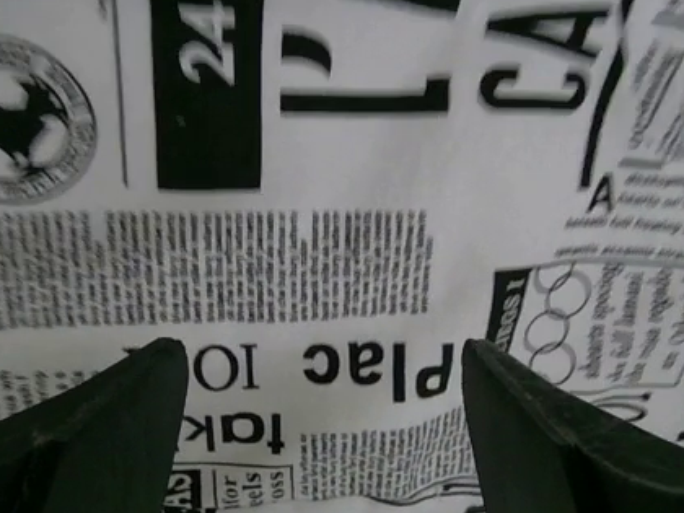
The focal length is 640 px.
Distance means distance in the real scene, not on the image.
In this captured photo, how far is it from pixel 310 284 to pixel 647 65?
13.4 centimetres

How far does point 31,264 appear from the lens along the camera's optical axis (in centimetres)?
19.0

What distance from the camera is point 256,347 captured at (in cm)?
21.5

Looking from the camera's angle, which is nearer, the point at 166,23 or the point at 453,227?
the point at 166,23

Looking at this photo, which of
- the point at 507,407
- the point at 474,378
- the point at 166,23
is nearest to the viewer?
the point at 507,407

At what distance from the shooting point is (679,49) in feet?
0.70

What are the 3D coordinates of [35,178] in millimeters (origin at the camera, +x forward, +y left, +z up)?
(183, 88, 22)

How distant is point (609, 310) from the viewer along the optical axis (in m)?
0.24

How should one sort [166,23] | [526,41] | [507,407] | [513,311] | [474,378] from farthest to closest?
[513,311] > [526,41] > [166,23] > [474,378] > [507,407]

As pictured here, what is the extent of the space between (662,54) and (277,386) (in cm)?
17.2

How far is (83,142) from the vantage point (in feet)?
0.60

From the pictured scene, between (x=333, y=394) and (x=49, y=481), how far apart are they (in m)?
0.15

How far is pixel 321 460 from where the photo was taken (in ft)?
0.77

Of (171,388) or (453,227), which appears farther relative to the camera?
(453,227)

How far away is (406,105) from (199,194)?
70 mm

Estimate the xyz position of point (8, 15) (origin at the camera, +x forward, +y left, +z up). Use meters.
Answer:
(0.170, 0.088, 0.064)

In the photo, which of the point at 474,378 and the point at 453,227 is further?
the point at 453,227

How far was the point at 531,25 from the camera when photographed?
0.20m

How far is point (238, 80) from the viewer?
18.8cm

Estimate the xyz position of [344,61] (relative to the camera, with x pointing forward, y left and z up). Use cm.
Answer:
(19.2, -0.1, 5.8)

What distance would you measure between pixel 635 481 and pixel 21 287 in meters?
0.18

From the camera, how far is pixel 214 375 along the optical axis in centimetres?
21.5

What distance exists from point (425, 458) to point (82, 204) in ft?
0.51
